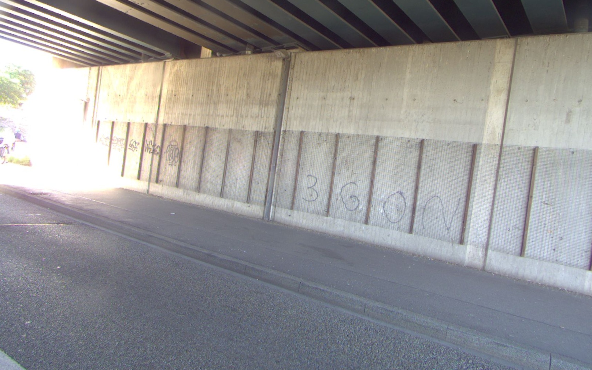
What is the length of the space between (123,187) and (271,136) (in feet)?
23.2

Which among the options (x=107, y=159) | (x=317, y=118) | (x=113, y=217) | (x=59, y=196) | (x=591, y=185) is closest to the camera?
(x=591, y=185)

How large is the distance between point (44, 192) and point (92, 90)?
250 inches

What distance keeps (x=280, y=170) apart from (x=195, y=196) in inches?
132

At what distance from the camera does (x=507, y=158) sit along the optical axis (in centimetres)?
679

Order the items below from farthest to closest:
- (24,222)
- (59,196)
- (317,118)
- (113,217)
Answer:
1. (59,196)
2. (317,118)
3. (113,217)
4. (24,222)

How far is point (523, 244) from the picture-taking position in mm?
6583

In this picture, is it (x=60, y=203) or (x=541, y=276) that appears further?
(x=60, y=203)

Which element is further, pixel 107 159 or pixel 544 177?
pixel 107 159

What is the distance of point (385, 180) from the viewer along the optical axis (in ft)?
26.8

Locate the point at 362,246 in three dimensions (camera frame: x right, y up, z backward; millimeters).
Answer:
(1477, -1304, -7921)

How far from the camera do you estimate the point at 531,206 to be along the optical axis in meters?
6.50

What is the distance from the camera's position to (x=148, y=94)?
13.4 m

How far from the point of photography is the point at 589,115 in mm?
6129

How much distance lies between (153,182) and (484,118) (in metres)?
10.7

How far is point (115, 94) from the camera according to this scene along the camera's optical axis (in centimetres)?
1464

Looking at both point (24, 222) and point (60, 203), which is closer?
point (24, 222)

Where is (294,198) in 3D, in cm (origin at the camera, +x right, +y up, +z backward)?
(-3, -34, -949)

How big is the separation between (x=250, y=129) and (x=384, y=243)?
5.00 meters

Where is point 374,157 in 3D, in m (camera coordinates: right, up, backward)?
(1.84, 0.62, -8.34)

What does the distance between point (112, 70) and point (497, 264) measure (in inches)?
587

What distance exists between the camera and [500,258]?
6.77 meters

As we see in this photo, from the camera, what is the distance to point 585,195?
6.09m
